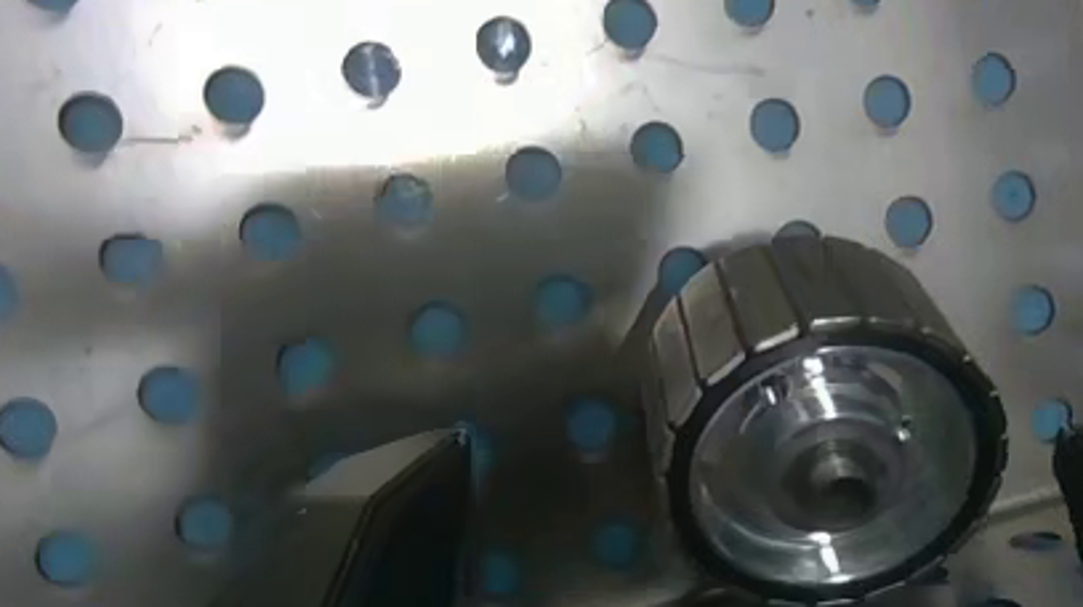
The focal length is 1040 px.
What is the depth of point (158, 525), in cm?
13.0
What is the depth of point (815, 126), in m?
0.14
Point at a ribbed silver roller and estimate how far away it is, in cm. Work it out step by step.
Pixel: (826, 427)
Edge pixels: (758, 246), (881, 586)
Apparent size = √((881 − 758)² + (586 − 246)²) = 362 px
Physical size ≈ 4.4 cm
Distance from the camera = focal length × physical size / apparent size = 1040 × 4.4 / 362 = 12.6 cm
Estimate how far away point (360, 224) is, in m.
0.13
